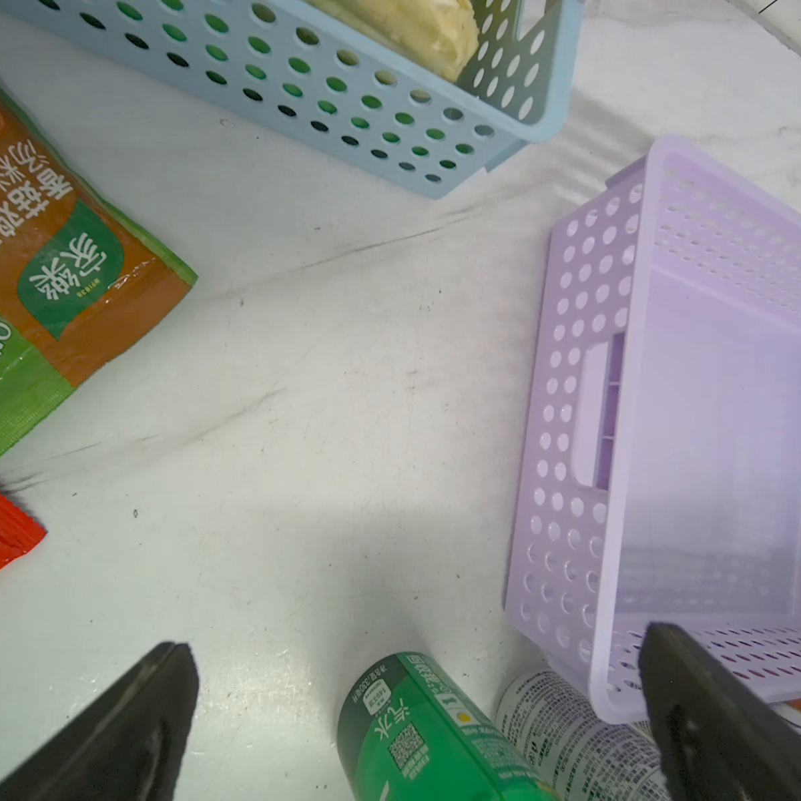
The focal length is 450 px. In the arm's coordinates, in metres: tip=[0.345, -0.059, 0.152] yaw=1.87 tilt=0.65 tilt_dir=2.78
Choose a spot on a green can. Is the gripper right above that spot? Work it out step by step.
Green can: at (420, 746)
Spot straight below the gripper: (273, 522)
Error right in the picture: about 0.047 m
Error up in the picture: about -0.075 m
Picture right, in the arm's axes = (cos(yaw), sin(yaw)) = (cos(1.87), sin(1.87)) = (-0.295, 0.956)
Picture up, in the arm's axes = (-sin(yaw), cos(yaw)) = (-0.956, -0.295)
Move = error right * picture right + error up * picture up = 0.047 * (-0.295, 0.956) + (-0.075) * (-0.956, -0.295) = (0.058, 0.067) m
New position = tip + move = (0.345, -0.059) + (0.058, 0.067) = (0.403, 0.008) m
Length of the move = sqrt(0.058^2 + 0.067^2) = 0.089 m
Lined up (within 0.02 m)? 0.089 >= 0.02, so no
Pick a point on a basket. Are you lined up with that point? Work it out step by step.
Basket: at (741, 429)
Spot straight below the gripper: (273, 522)
Error right in the picture: about 0.367 m
Error up in the picture: about 0.037 m
Picture right, in the arm's axes = (cos(yaw), sin(yaw)) = (cos(1.87), sin(1.87)) = (-0.295, 0.956)
Picture up, in the arm's axes = (-sin(yaw), cos(yaw)) = (-0.956, -0.295)
Move = error right * picture right + error up * picture up = 0.367 * (-0.295, 0.956) + 0.037 * (-0.956, -0.295) = (-0.144, 0.340) m
New position = tip + move = (0.345, -0.059) + (-0.144, 0.340) = (0.201, 0.281) m
Length of the move = sqrt((-0.144)^2 + 0.340^2) = 0.369 m
Lined up (within 0.02 m)? 0.369 >= 0.02, so no
